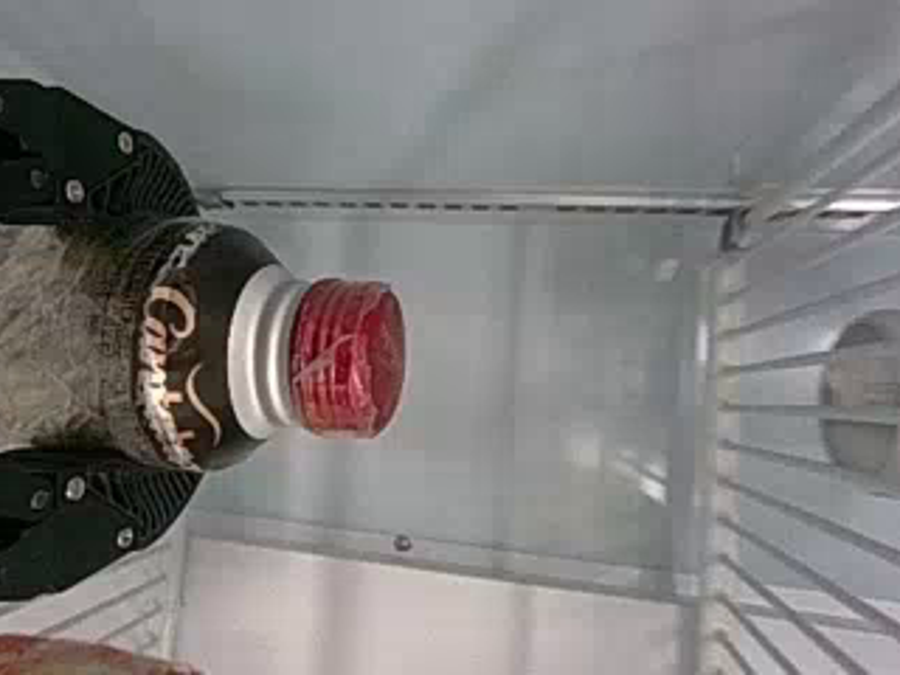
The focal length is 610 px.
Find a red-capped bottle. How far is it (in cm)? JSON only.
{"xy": [136, 338], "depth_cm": 13.7}
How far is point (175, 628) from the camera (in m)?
0.332
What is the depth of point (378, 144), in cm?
25.4
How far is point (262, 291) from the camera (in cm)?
15.0
